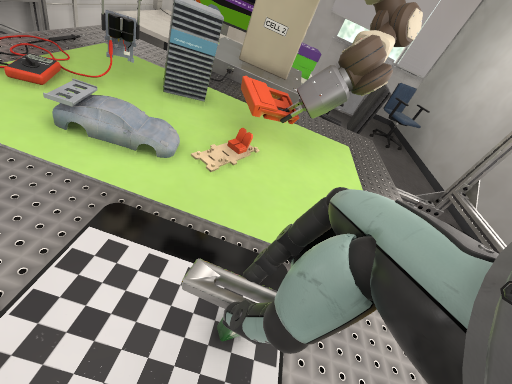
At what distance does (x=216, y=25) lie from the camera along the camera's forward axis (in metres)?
0.563

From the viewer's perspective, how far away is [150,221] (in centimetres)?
33.6

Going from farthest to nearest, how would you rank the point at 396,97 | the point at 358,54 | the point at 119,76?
the point at 396,97 → the point at 119,76 → the point at 358,54

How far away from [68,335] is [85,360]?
1.09 inches

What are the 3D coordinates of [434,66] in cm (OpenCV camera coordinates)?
(314.6, -221.2, 439.2)

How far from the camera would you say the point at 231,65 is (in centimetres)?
87.1

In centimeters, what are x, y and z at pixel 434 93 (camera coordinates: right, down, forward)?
(294.3, -162.4, 410.9)

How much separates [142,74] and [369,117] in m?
1.618

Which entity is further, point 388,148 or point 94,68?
point 388,148

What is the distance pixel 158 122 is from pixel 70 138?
0.140 metres

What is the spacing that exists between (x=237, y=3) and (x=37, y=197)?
195.0 cm

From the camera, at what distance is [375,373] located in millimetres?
297

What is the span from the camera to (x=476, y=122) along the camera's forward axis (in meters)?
3.105

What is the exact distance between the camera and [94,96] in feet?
1.421

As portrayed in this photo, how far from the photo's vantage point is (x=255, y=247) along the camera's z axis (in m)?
0.374

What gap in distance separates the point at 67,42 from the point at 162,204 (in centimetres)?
61.9

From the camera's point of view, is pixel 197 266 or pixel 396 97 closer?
pixel 197 266

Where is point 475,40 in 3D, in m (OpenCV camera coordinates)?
(3.225, -2.226, 3.662)

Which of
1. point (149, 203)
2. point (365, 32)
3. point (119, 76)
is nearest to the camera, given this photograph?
point (149, 203)

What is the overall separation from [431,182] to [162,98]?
387.5cm

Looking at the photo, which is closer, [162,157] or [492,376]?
[492,376]

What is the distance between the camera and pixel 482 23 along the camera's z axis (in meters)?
3.656

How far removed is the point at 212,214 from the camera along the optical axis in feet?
1.263
